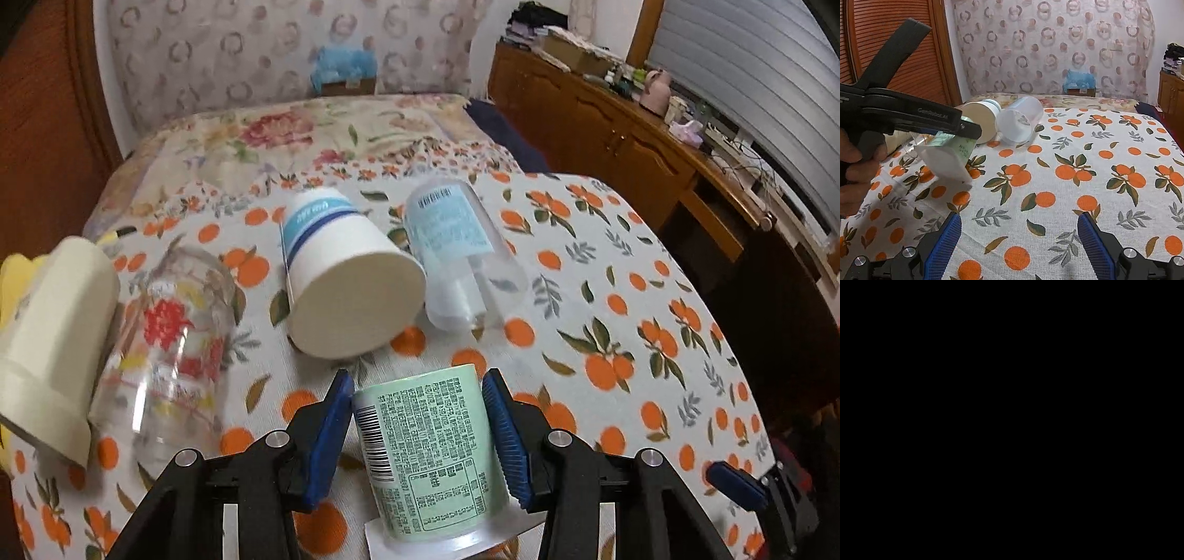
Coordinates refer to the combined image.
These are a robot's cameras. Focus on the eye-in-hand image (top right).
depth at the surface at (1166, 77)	141 centimeters
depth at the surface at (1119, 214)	15 centimeters
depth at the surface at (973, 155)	28 centimeters
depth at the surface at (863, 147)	12 centimeters
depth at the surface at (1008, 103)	138 centimeters
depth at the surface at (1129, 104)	119 centimeters
